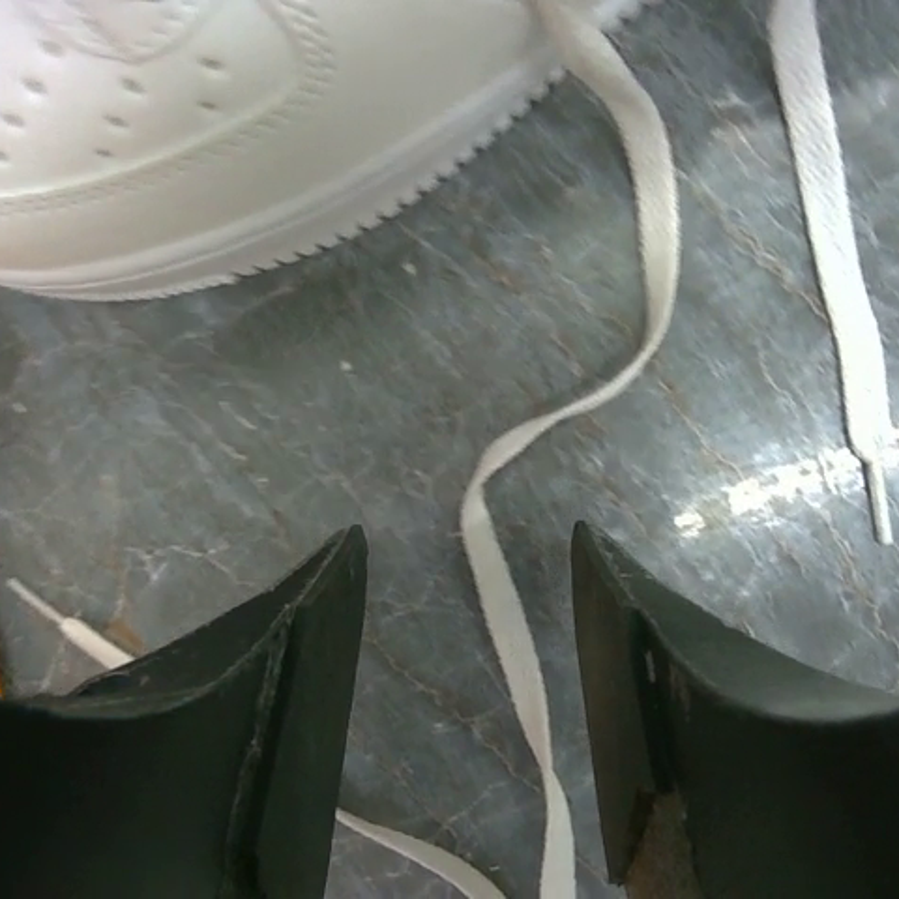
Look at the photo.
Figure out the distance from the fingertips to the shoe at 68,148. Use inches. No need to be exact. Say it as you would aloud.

Four inches

